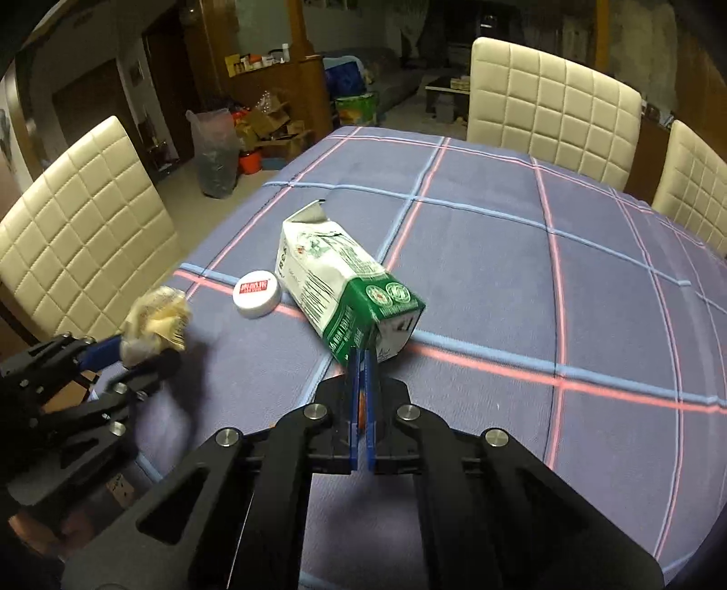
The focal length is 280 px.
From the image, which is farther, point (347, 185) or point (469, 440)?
point (347, 185)

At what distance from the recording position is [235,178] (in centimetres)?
193.9

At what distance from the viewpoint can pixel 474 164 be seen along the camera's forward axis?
331mm

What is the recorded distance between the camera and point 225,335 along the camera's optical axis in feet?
0.636

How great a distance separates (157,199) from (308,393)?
547 millimetres

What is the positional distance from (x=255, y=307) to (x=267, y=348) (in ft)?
0.108

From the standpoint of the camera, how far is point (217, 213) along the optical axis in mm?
1761

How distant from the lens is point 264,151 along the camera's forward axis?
1.992 meters

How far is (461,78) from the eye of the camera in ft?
7.590

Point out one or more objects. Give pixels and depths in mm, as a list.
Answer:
- purple checked tablecloth [500, 254]: 223 mm
- white round lid [257, 292]: 203 mm

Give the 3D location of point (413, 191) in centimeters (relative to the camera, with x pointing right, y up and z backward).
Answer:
(5.6, 11.0, -29.2)

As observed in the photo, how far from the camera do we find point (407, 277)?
0.214 metres

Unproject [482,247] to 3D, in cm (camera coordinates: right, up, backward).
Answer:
(10.6, 3.9, -23.0)

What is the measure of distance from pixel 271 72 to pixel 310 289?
2.332 metres

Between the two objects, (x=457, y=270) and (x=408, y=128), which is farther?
(x=408, y=128)

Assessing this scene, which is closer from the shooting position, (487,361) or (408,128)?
(487,361)

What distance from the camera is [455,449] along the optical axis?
6.2cm

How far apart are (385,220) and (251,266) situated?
0.132 metres
